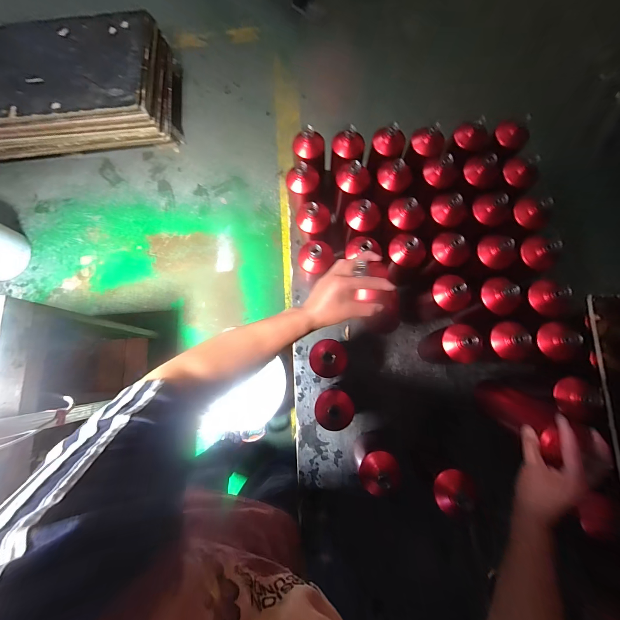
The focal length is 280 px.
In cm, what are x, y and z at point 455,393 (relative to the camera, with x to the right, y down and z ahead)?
(35.6, 20.3, 67.7)

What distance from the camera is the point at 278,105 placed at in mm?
1509

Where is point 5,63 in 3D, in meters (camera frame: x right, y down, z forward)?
(-1.500, -1.217, 1.368)

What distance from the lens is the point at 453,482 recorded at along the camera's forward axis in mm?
514

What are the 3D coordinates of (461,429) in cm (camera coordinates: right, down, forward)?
(35.8, 28.3, 65.6)

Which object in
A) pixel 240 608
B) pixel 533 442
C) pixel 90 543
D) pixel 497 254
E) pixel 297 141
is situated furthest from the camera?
pixel 297 141

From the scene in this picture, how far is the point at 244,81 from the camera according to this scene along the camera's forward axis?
1.568 meters

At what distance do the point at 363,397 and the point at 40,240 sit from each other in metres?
1.810

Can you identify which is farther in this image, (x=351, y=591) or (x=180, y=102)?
(x=180, y=102)

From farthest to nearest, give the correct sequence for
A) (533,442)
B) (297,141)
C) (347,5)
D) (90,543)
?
1. (347,5)
2. (297,141)
3. (533,442)
4. (90,543)

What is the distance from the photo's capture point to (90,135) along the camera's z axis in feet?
4.580

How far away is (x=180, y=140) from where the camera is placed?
4.981 feet

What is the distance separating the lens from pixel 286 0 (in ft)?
5.291

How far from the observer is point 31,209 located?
1.499 m

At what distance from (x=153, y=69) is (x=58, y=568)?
1.938 metres

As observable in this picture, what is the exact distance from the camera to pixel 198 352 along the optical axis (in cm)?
34.5

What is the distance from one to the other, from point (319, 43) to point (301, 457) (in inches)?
88.62

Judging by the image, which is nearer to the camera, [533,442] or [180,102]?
[533,442]

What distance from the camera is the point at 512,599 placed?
0.334 m

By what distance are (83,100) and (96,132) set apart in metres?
0.126

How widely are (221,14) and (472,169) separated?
2.107 m

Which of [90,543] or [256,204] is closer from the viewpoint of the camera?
[90,543]

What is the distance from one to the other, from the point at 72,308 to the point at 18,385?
0.909 m
